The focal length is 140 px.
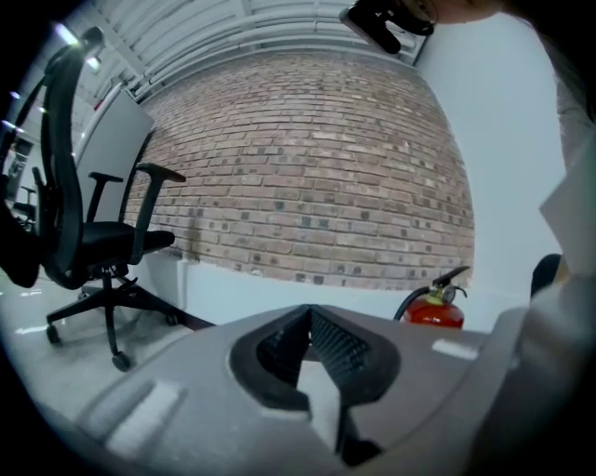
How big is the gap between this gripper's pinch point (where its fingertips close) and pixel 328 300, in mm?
462

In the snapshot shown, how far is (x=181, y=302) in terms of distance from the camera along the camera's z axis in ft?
1.680

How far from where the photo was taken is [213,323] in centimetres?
49.4

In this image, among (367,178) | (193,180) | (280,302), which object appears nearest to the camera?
(280,302)

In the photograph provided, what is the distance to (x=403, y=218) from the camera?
54.4cm

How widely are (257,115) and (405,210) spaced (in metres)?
0.929

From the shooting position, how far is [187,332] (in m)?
0.460

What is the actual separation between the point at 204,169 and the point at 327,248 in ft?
2.467

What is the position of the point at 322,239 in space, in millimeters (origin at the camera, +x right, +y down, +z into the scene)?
(83, 12, 558)

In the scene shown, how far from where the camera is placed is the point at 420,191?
1.797ft

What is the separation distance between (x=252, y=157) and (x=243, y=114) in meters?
0.362

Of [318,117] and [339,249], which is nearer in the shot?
[339,249]

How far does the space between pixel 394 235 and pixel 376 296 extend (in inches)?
10.51

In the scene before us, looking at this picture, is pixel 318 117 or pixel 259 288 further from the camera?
pixel 318 117

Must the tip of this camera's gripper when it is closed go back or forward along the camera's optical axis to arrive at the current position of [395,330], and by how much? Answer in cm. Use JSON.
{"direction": "back", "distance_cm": 5.4}

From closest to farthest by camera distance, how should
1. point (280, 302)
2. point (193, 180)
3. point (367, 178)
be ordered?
point (280, 302) < point (367, 178) < point (193, 180)

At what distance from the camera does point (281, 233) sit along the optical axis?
0.569 metres

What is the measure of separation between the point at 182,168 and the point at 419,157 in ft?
4.400

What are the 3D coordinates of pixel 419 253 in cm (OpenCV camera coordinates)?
(53.3, 7.7, 52.5)

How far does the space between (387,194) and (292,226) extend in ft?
1.461

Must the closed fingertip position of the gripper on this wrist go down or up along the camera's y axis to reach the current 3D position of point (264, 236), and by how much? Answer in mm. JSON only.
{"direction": "up", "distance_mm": 52}

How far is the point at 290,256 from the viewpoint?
22.04 inches

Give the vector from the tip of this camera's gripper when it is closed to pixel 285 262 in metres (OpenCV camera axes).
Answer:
(-0.075, 0.053, 0.449)

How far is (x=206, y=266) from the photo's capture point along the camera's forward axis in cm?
56.3

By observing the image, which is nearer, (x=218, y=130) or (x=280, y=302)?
(x=280, y=302)

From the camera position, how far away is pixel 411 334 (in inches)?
1.95

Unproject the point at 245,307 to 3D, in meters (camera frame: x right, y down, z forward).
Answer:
(-0.232, 0.293, 0.518)
